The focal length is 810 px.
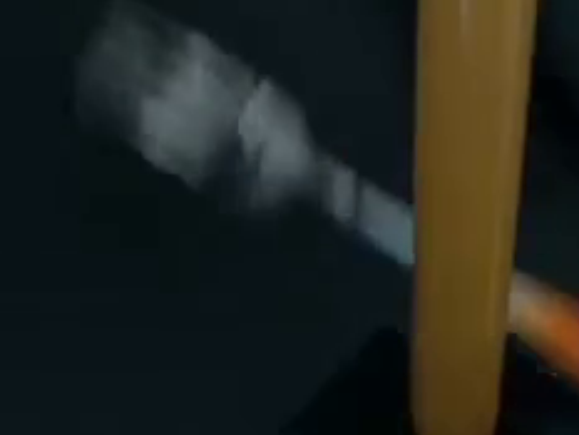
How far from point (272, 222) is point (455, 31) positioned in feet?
0.488

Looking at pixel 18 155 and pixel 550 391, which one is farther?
pixel 18 155

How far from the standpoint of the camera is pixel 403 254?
8.47 inches

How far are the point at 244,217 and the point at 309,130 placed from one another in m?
0.028

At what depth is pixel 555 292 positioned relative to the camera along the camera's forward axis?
22.5 cm

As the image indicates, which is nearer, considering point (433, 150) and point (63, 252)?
point (433, 150)

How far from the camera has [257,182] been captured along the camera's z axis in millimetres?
207

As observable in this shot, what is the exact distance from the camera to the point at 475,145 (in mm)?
64

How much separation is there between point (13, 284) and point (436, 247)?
5.93 inches

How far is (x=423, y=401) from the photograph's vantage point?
0.075m

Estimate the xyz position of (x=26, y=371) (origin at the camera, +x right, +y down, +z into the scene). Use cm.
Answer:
(-6.3, 3.7, 20.0)

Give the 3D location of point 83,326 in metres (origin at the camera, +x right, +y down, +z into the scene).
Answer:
(-0.050, 0.027, 0.201)

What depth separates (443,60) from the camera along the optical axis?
0.062 metres

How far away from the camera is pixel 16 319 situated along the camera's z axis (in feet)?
0.651

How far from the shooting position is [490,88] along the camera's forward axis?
0.062 m

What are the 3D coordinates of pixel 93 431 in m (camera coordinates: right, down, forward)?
(-0.049, 0.054, 0.205)

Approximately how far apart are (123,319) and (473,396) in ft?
0.466

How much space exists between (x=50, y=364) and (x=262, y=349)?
52 millimetres

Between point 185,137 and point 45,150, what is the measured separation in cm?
3.2

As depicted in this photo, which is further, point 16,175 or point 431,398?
point 16,175

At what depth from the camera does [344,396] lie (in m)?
0.080
